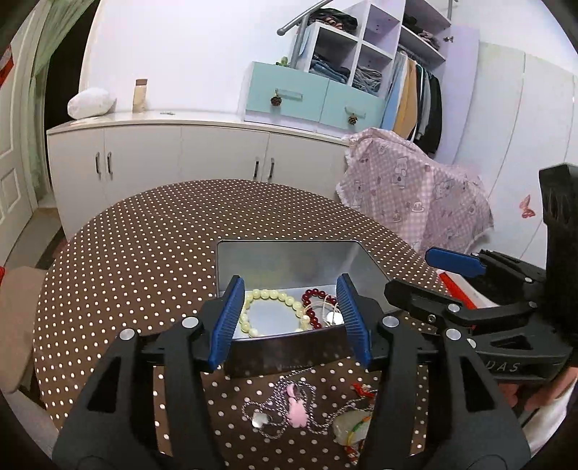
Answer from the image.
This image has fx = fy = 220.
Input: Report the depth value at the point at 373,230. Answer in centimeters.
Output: 39.9 cm.
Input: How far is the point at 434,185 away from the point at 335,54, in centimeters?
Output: 96.6 cm.
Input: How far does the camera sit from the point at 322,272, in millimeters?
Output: 234 mm.
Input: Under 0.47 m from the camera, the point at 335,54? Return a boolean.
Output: False
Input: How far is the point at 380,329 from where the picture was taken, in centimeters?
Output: 7.0 cm.
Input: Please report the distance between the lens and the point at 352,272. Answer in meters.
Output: 0.229 m.
